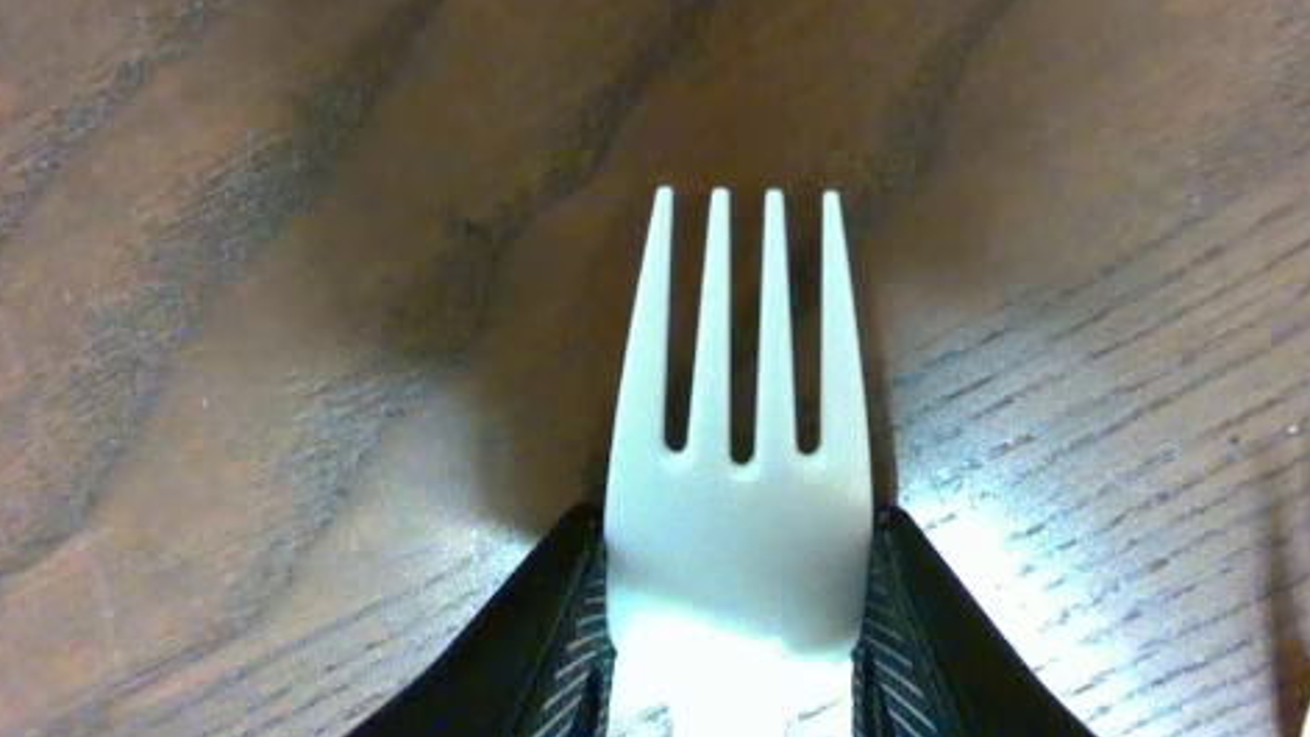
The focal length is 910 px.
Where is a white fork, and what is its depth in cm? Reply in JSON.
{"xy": [741, 538], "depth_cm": 8.8}
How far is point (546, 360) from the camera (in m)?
0.090
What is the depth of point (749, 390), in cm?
8.8
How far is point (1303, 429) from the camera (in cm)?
9.2
